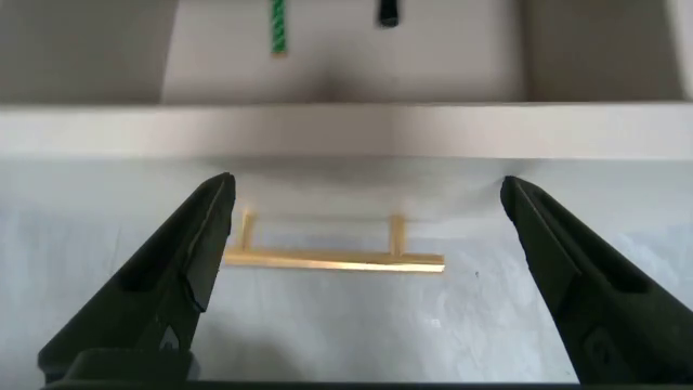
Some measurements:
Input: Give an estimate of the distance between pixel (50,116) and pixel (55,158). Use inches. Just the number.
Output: 0.6
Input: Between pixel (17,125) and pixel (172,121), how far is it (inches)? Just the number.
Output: 2.3
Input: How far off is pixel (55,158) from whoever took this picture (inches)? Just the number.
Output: 4.8
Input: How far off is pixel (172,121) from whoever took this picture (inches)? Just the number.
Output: 4.6
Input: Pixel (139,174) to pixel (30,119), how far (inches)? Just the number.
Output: 1.5
